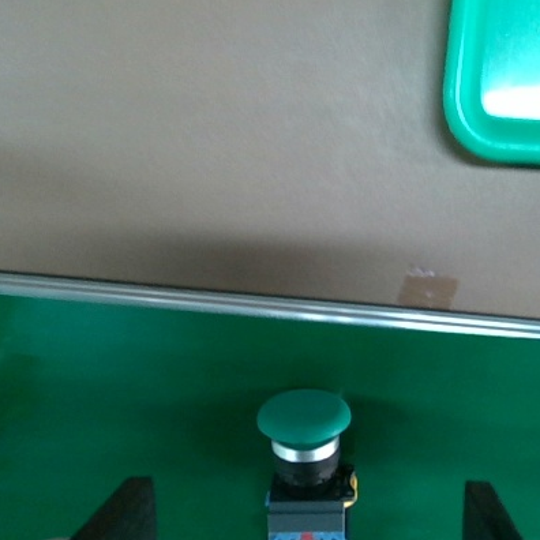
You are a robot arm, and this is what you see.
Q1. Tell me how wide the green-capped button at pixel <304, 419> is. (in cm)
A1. 3.9 cm.

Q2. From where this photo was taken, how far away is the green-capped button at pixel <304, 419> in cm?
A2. 22.4 cm.

